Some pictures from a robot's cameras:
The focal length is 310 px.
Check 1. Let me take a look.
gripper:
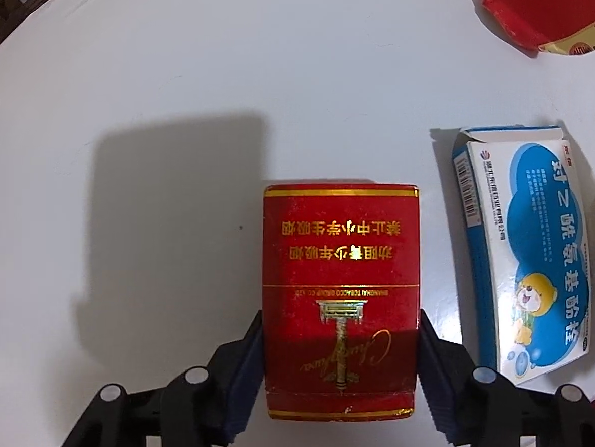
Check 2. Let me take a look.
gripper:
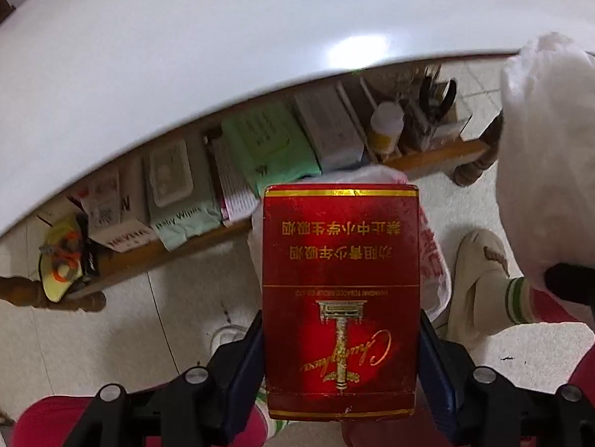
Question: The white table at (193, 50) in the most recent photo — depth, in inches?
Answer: 4.7 inches

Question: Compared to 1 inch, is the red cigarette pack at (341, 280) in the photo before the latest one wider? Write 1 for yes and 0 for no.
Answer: 1

